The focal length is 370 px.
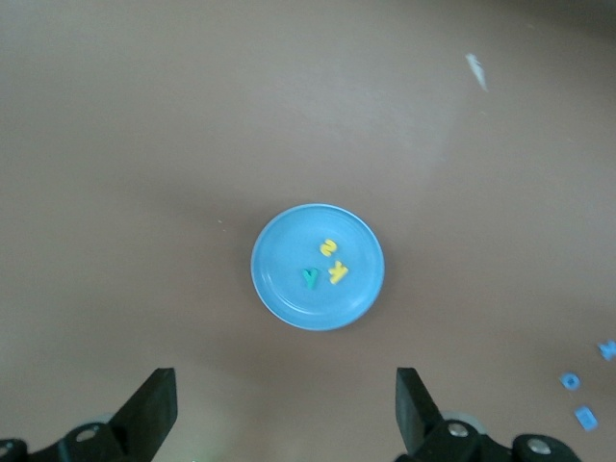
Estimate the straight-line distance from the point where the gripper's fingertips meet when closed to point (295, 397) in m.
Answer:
0.517

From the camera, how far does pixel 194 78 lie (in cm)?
53.1

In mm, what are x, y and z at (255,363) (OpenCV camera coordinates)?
(-93, 214, 623)

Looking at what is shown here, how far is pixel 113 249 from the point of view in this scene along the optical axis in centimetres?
58.8

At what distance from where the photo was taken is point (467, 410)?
0.632 metres

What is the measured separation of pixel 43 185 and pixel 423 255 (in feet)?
1.951

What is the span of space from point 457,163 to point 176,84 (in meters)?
0.424

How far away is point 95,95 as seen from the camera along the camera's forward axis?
1.770 ft

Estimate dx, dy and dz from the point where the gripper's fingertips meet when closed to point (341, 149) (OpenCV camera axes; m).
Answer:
(0.055, -0.188, 0.383)

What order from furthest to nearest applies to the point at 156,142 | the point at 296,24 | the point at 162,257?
the point at 162,257
the point at 156,142
the point at 296,24

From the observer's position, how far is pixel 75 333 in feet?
2.034

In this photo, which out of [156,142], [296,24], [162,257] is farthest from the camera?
[162,257]

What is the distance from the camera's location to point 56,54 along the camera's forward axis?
529 mm

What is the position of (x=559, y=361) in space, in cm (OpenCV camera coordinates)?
(41.0, 20.8, 60.9)

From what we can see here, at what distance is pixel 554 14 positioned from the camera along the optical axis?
0.505 metres

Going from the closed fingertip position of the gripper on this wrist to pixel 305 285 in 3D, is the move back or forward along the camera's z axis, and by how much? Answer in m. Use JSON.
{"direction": "forward", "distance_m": 0.420}

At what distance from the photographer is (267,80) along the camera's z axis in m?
0.529

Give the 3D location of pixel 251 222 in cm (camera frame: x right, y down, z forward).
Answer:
(-9.1, -1.9, 57.3)

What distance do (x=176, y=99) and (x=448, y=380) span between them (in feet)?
2.025

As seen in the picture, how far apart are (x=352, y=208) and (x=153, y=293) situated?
0.347 m

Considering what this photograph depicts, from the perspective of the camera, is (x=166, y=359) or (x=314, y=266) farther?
(x=166, y=359)

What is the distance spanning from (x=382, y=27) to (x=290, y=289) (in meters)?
0.401

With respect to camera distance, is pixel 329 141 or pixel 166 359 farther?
pixel 166 359

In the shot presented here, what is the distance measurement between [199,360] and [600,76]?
2.433 feet

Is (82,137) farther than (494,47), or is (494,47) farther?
(82,137)

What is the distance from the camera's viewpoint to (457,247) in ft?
1.883

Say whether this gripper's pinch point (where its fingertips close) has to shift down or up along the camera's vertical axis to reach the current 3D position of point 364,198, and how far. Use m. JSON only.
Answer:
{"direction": "up", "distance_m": 0.117}
